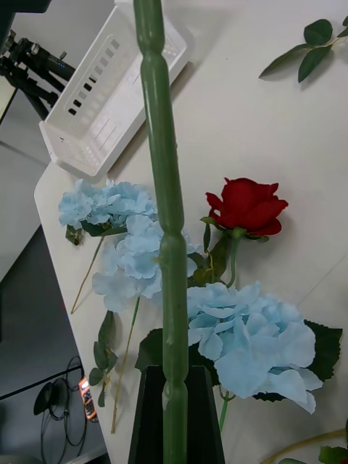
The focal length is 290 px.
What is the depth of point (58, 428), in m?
1.649
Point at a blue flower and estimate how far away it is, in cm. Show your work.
Position in the image: (249, 342)
Edge pixels: (199, 349), (314, 347)
Size in pixels = √((314 - 199)² + (349 - 347)²) = 115 px
Actual size ≈ 10.3 cm
Depth = focal length × actual size / size in pixels = 290 × 10.3 / 115 = 26.0 cm
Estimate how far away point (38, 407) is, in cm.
175.9
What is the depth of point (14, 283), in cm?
281.7
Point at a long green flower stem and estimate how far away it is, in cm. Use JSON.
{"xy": [137, 305], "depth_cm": 46.1}
